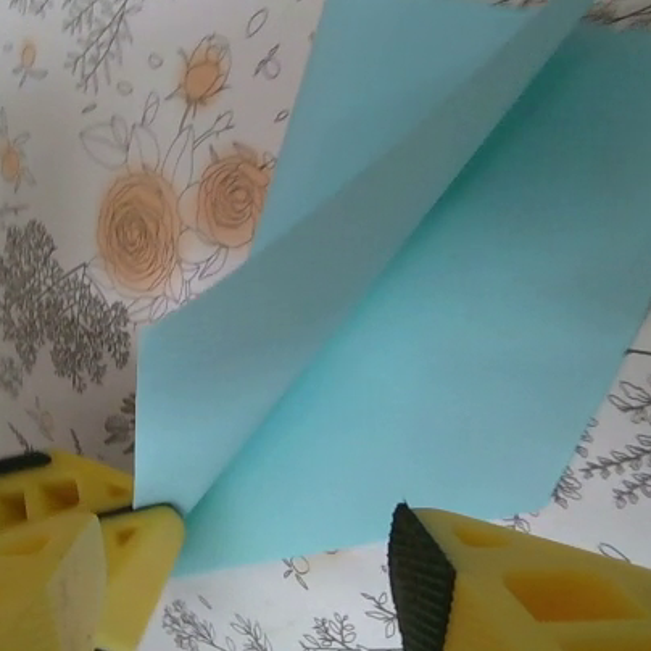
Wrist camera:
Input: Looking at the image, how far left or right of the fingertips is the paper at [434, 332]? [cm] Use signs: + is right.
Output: 4
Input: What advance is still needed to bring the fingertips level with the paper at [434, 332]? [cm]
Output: 6
